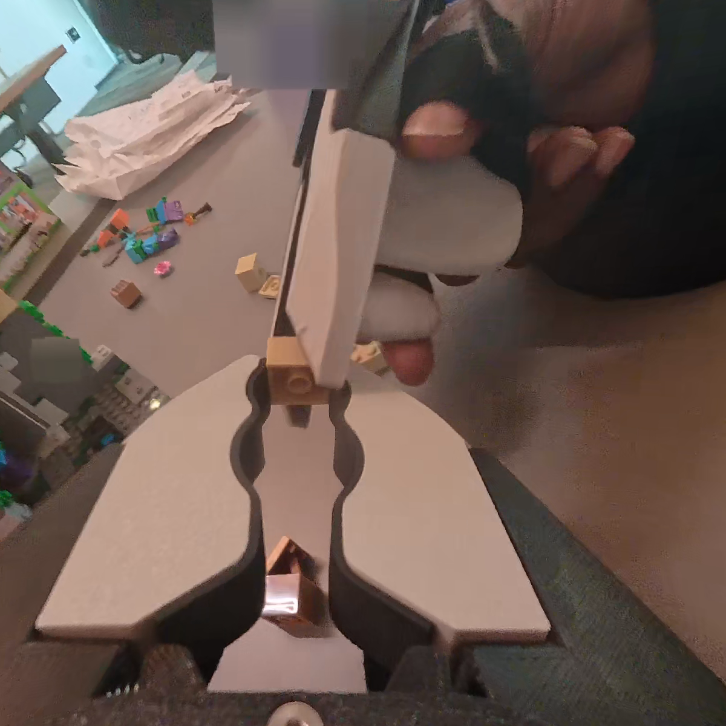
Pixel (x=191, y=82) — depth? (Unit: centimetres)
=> 57.7 cm.
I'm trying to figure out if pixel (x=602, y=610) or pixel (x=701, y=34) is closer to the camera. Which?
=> Pixel (x=602, y=610).
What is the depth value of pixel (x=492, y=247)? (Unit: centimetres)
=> 13.1 cm.
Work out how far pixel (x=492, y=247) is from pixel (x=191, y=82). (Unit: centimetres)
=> 58.6 cm.
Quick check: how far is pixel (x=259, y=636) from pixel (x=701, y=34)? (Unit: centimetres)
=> 23.8 cm.
